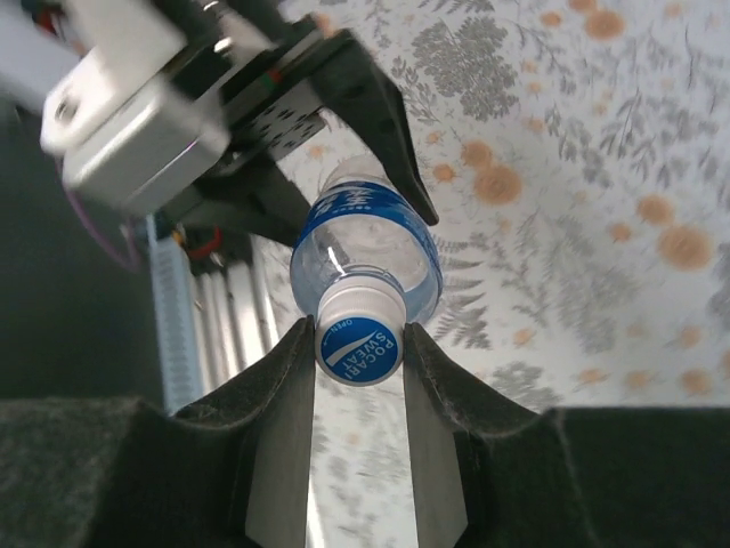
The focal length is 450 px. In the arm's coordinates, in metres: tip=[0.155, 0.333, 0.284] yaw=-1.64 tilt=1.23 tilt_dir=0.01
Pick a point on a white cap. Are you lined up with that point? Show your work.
White cap: pixel (361, 314)
Spot straight below the gripper: (430, 397)
Error right in the image ≈ 0.003 m
Error up in the image ≈ 0.001 m
Image right, in the arm's axes = (cos(yaw), sin(yaw)) = (cos(-1.64), sin(-1.64)) = (-0.069, -0.998)
Image up, in the arm's axes = (-sin(yaw), cos(yaw)) = (0.998, -0.069)
Move = error right × image right + error up × image up = 0.003 × (-0.069, -0.998) + 0.001 × (0.998, -0.069) = (0.001, -0.003) m
New position = tip + move = (0.155, 0.333) + (0.001, -0.003) = (0.156, 0.330) m
Distance to move = √(0.001² + (-0.003)²) = 0.003 m
Lined up (within 0.02 m)? 0.003 < 0.02, so yes
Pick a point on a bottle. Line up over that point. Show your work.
Bottle: pixel (366, 271)
Spot straight below the gripper: (430, 397)
Error right in the image ≈ 0.001 m
Error up in the image ≈ 0.021 m
Image right, in the arm's axes = (cos(yaw), sin(yaw)) = (cos(-1.64), sin(-1.64)) = (-0.069, -0.998)
Image up, in the arm's axes = (-sin(yaw), cos(yaw)) = (0.998, -0.069)
Move = error right × image right + error up × image up = 0.001 × (-0.069, -0.998) + 0.021 × (0.998, -0.069) = (0.021, -0.002) m
New position = tip + move = (0.155, 0.333) + (0.021, -0.002) = (0.176, 0.331) m
Distance to move = √(0.021² + (-0.002)²) = 0.021 m
Lined up to begin with (within 0.02 m)? 0.021 ≥ 0.02, so no
